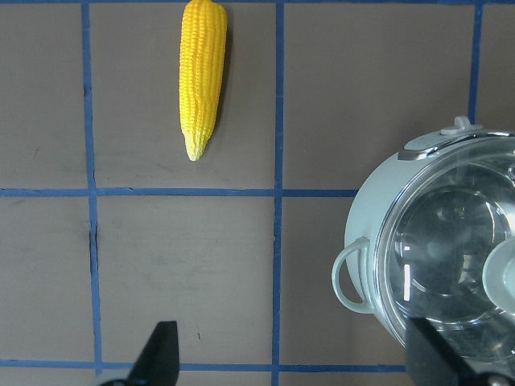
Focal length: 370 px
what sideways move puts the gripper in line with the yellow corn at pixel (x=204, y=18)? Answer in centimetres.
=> 7.4 cm to the left
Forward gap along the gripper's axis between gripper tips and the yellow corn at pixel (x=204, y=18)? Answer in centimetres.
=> 27.9 cm
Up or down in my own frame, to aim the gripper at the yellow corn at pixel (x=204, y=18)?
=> up
